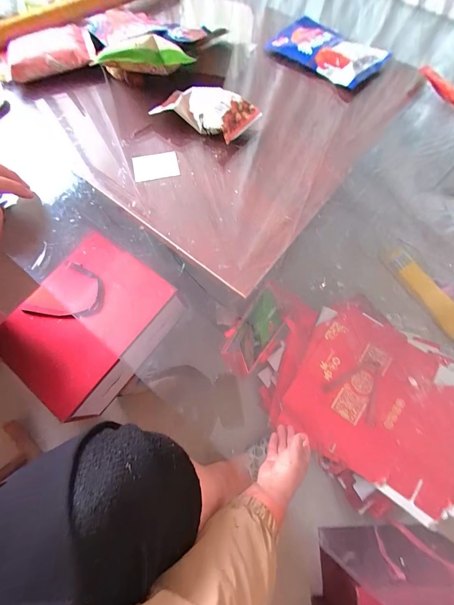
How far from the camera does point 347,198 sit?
35.32 inches

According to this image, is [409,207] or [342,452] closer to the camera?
[342,452]

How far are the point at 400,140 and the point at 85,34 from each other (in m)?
0.717

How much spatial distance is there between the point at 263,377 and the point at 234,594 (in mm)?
440

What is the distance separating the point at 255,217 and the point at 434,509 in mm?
1158

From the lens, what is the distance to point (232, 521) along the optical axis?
29.7 centimetres

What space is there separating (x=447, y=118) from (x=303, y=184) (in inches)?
17.75

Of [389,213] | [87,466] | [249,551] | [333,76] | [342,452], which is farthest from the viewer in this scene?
[389,213]

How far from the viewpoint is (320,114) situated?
2.297 feet

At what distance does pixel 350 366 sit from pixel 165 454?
1.629 ft

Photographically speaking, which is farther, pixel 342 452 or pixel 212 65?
pixel 342 452

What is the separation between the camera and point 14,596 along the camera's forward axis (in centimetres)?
17.3

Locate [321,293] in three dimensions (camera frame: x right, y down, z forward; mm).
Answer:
(447, -44, 1165)

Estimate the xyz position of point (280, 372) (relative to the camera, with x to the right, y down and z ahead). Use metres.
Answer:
(0.138, 0.180, 0.639)

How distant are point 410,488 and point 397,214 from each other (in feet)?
2.409

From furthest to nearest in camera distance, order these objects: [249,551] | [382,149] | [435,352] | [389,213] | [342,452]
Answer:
[389,213], [382,149], [435,352], [342,452], [249,551]

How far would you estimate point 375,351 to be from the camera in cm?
61.1

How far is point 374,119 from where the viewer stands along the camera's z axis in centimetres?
64.0

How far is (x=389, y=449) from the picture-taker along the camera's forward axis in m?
0.545

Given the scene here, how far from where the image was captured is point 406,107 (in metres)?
0.578

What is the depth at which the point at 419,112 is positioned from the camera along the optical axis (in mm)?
574

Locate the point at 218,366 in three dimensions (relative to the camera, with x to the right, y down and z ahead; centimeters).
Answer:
(-2.0, 14.6, 56.2)

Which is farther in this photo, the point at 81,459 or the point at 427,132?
the point at 427,132
